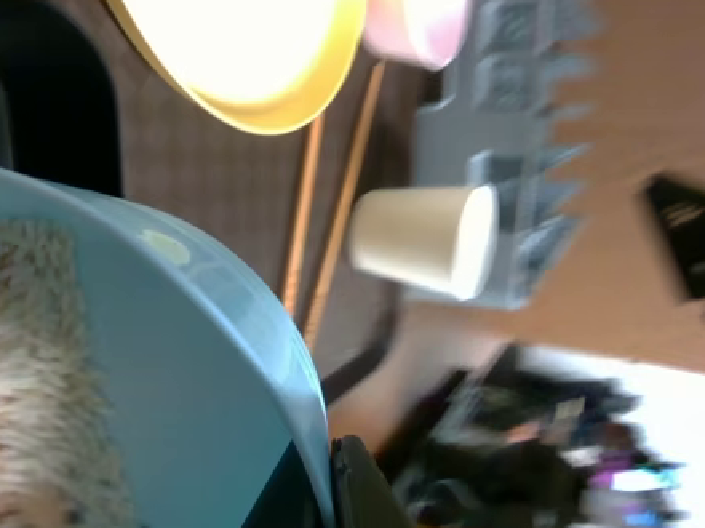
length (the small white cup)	10.4 cm
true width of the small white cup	6.4 cm
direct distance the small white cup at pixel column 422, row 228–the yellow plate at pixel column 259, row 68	14.1 cm
